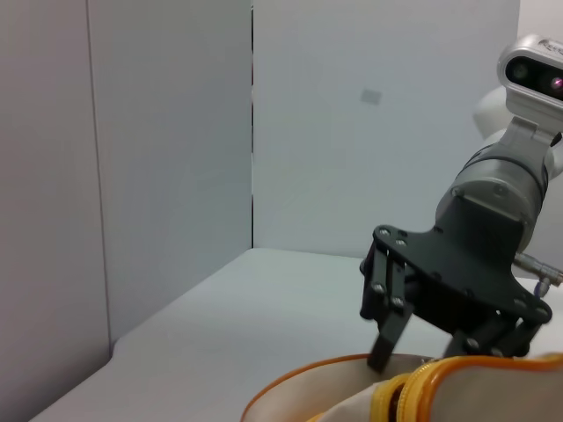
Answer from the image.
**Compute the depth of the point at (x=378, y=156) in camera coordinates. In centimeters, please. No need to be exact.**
89 cm

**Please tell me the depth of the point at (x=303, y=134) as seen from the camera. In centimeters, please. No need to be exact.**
92 cm

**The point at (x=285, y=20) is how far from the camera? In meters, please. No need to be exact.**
0.89 m

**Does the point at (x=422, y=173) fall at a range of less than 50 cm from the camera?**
No

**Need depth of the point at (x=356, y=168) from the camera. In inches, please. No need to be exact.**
36 in

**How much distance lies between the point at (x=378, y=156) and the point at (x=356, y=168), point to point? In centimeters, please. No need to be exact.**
4 cm

